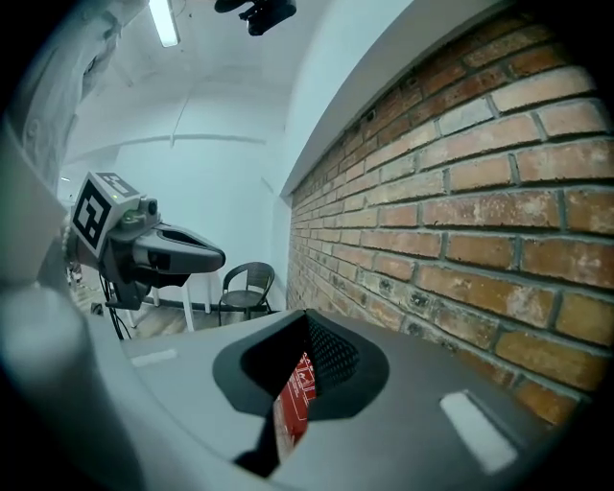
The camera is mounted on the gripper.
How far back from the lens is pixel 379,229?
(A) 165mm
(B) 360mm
B

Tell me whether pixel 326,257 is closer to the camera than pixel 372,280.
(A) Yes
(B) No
B

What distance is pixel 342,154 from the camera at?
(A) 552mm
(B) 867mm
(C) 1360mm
A

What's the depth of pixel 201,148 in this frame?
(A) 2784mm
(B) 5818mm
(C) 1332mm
C

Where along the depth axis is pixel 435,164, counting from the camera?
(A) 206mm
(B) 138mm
A

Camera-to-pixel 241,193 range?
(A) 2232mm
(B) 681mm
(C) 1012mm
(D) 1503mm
D

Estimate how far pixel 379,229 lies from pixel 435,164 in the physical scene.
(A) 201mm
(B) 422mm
A

